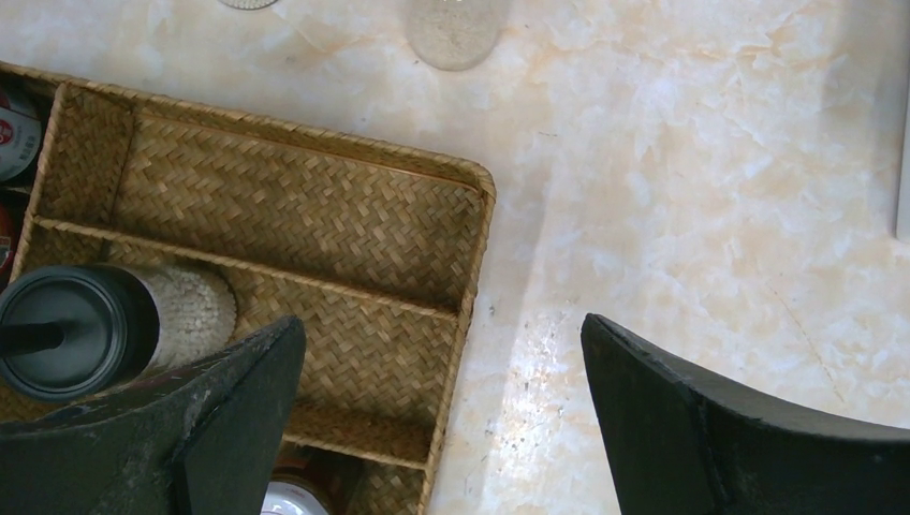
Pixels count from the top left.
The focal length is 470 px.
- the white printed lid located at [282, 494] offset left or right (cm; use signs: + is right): -8
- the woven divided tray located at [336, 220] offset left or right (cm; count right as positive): -8
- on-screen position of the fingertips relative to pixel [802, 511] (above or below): above
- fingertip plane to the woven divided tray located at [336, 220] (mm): 146
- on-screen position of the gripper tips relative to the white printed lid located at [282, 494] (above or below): above
